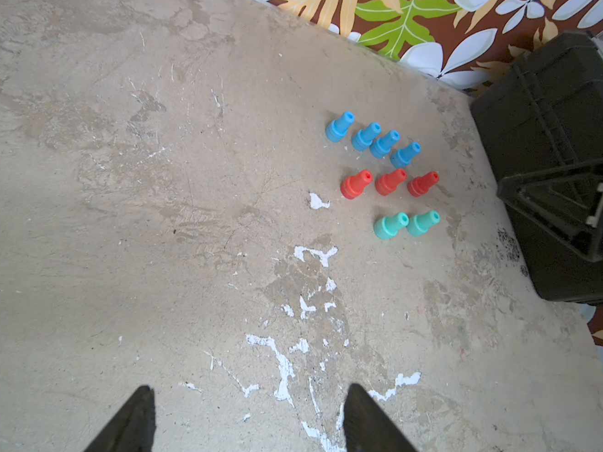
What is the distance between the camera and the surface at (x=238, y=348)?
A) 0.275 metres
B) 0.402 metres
A
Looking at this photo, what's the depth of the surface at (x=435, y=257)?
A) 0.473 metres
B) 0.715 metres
A
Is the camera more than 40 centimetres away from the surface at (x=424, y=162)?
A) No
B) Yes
B
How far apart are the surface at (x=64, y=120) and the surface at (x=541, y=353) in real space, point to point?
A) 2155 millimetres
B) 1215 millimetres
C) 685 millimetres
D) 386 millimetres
C
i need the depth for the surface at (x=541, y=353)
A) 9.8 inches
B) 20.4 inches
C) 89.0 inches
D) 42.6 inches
B
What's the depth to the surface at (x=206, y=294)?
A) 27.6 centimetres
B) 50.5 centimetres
A
